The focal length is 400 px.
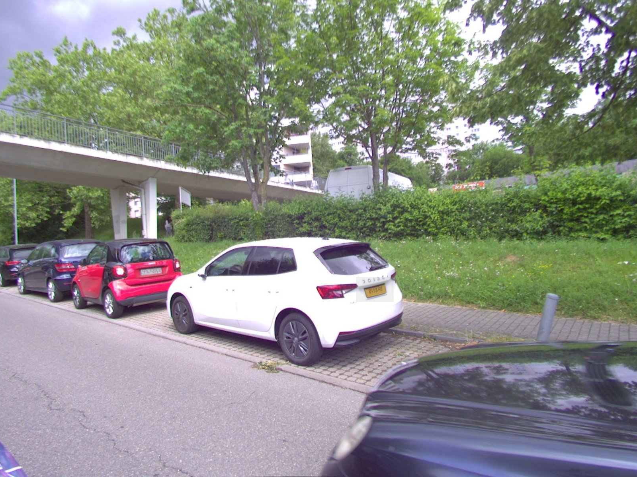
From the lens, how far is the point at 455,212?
1079 centimetres

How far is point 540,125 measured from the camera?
5.19 m

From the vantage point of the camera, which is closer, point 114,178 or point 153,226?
point 114,178

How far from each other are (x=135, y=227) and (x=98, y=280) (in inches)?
1405

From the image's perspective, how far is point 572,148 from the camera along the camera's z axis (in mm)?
4805

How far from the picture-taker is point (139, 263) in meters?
7.88

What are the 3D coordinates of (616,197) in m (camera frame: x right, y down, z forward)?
(6.43, -0.87, 8.98)

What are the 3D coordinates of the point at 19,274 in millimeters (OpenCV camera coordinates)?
(-9253, 1084, 11782)

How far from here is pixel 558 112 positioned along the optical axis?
4.03 metres

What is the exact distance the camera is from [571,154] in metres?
4.98

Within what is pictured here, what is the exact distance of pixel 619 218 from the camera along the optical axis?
29.4 ft

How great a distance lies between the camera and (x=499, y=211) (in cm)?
1030

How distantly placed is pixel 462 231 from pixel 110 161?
16.8 metres

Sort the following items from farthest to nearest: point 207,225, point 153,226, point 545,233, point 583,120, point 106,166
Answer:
point 153,226 > point 106,166 > point 207,225 > point 545,233 > point 583,120

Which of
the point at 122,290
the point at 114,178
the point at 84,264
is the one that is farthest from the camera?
the point at 114,178

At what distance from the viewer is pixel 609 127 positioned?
15.4 ft

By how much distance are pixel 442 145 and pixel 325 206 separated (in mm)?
4306

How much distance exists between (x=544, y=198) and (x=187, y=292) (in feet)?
27.7

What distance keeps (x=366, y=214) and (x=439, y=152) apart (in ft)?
10.2

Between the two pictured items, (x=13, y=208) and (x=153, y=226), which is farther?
(x=13, y=208)

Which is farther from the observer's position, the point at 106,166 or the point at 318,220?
the point at 106,166

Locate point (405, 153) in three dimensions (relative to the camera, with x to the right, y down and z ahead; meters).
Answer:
(2.72, -2.60, 12.62)

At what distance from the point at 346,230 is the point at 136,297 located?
683 cm
